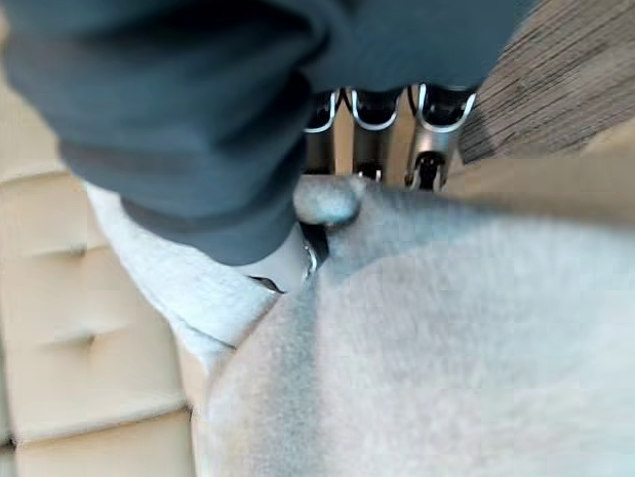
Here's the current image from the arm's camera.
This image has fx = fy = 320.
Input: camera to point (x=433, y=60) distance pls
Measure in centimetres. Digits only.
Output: 8
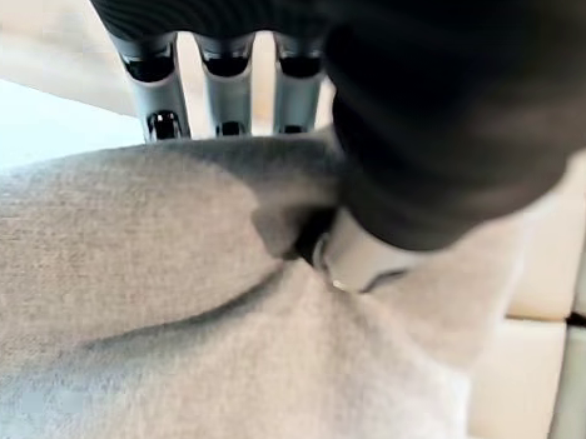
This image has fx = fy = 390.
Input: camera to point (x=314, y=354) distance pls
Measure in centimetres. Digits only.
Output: 11
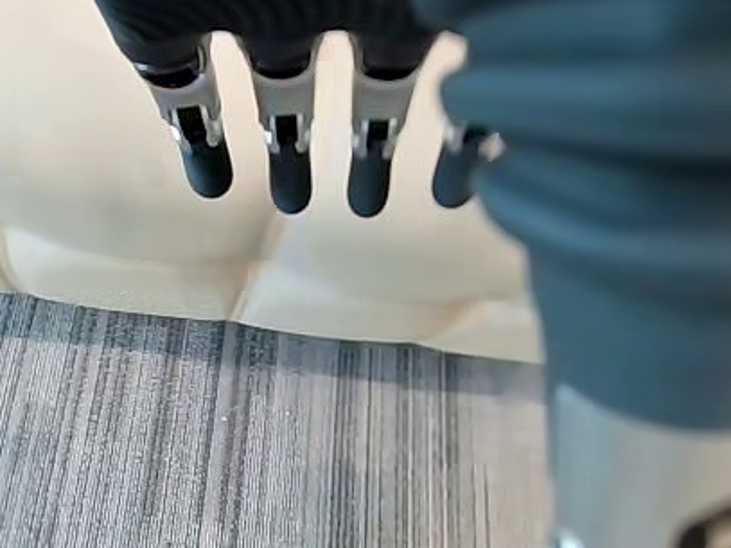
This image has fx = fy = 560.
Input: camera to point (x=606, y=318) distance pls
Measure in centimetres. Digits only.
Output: 6
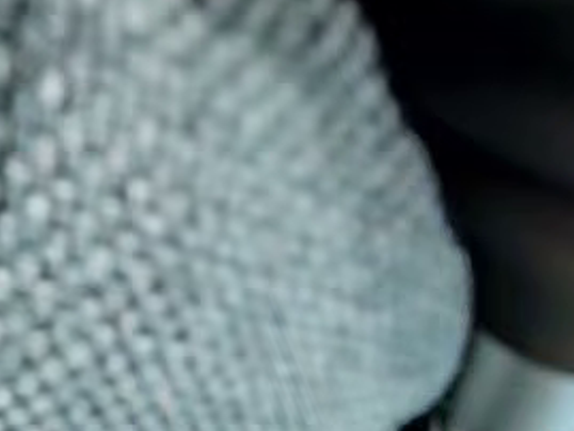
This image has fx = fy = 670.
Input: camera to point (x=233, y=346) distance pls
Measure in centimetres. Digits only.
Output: 7
